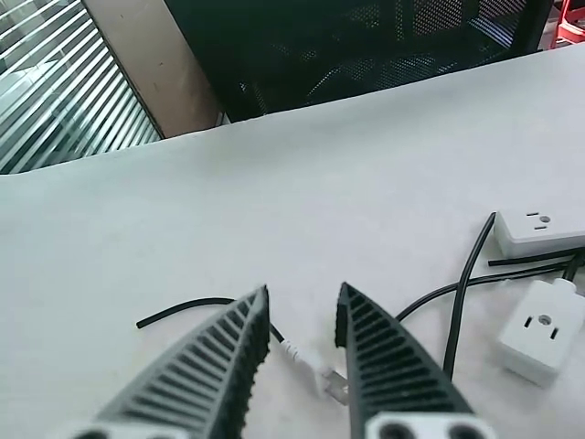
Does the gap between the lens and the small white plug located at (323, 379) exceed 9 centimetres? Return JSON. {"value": true}
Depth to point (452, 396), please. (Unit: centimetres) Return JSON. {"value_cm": 8.6}
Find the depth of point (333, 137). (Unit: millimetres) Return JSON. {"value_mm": 412}
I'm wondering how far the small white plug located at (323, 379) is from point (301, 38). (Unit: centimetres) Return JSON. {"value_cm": 48.5}
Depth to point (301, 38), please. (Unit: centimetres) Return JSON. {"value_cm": 56.9}
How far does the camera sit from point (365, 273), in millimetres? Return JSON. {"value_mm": 279}
